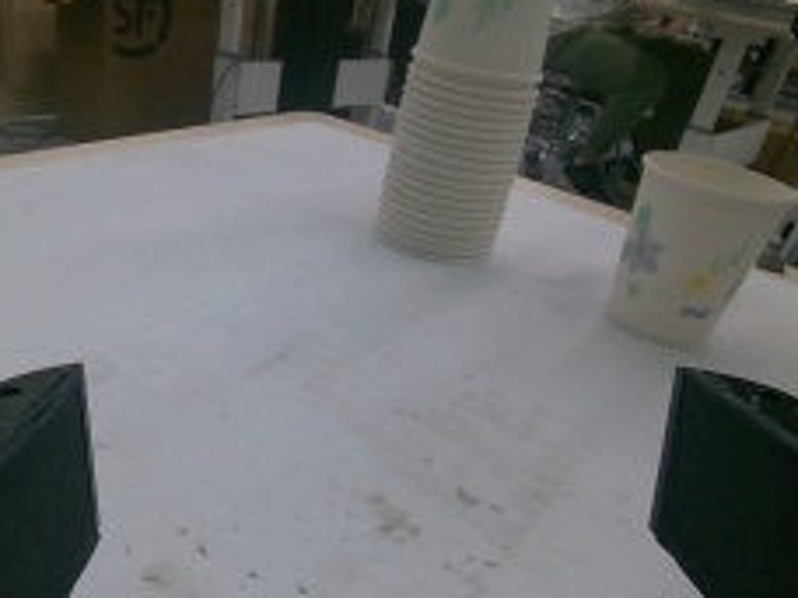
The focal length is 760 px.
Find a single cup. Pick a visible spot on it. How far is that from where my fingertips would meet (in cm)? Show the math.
Where the fingertips would meet: pixel (373, 451), depth ≈ 11.4 cm
Single cup: pixel (694, 243), depth ≈ 35.3 cm
Forward = object depth - fingertip depth = 35.3 - 11.4 = 23.9 cm
Right of the fingertips ≈ 17.1 cm
Down from the fingertips ≈ -8.2 cm
Distance = sqrt(forward^2 + right^2 + down^2) = sqrt(23.9^2 + 17.1^2 + (-8.2)^2) = 30.5 cm
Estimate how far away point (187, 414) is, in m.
0.271
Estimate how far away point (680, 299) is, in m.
0.370
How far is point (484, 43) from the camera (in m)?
0.377
